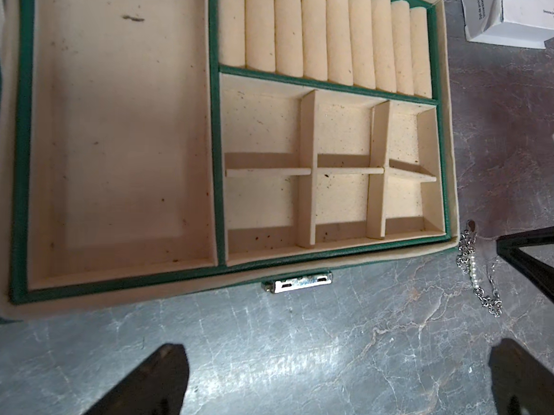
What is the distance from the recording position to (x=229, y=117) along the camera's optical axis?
0.548ft

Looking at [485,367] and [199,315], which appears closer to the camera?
[199,315]

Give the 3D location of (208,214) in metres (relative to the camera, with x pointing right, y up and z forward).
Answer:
(-0.029, -0.002, 0.153)

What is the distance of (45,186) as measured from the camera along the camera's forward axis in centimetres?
13.7

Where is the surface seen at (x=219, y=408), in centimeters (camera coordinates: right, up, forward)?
(-3.1, -10.9, 20.8)

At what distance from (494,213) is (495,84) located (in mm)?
135

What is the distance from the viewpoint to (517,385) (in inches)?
2.98

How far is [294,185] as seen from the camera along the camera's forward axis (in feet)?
0.576

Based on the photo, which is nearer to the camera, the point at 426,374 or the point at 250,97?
the point at 250,97

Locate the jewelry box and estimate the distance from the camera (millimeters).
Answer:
[16, 141], 126 millimeters

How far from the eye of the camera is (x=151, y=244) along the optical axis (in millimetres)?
155

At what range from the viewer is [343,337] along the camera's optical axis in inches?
9.28

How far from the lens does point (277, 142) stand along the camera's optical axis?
17.4cm

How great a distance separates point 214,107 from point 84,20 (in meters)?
0.063

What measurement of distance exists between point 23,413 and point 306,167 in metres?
0.168

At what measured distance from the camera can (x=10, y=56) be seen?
0.402 ft

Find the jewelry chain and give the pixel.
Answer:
(470,269)

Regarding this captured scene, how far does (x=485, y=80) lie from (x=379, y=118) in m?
0.208

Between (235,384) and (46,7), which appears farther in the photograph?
(235,384)
